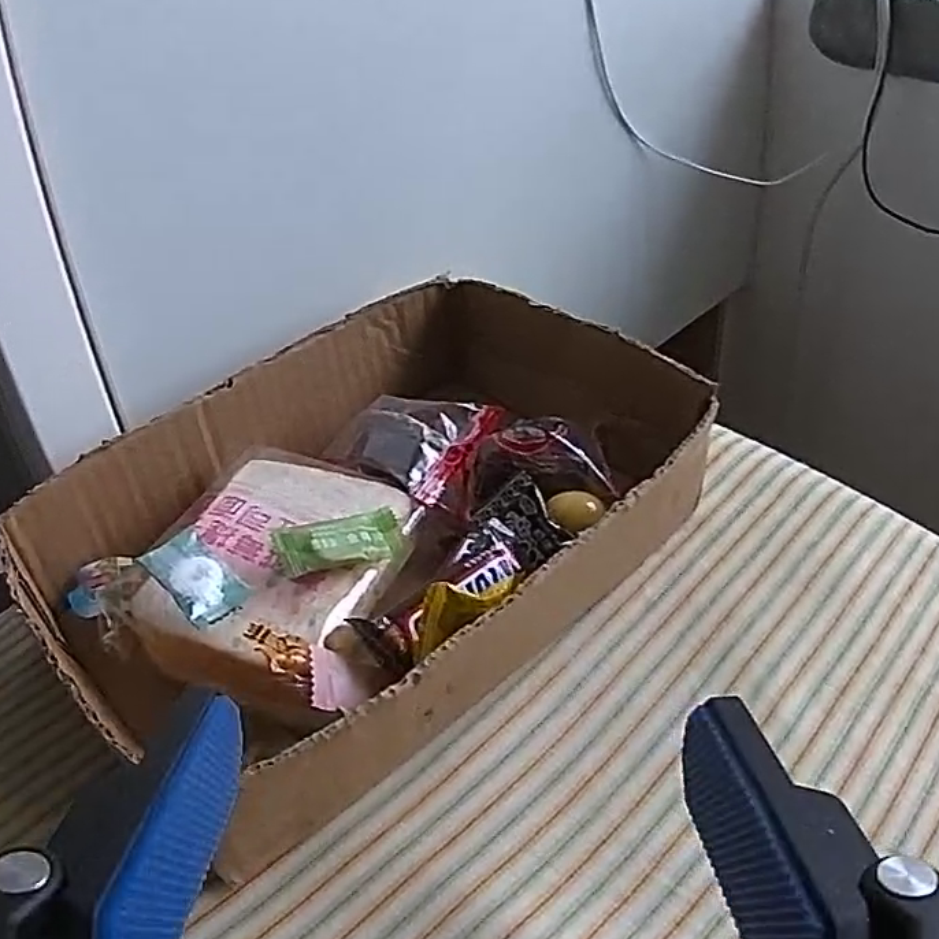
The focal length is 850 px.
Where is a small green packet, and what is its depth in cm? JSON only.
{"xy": [333, 541], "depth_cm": 30.4}
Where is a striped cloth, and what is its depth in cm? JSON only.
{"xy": [860, 723], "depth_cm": 27.6}
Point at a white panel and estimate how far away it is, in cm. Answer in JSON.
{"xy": [312, 107], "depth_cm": 36.6}
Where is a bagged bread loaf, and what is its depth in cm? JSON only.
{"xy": [271, 572], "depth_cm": 29.4}
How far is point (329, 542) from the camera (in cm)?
30.2
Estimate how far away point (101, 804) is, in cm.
8.6
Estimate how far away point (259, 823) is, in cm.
22.9
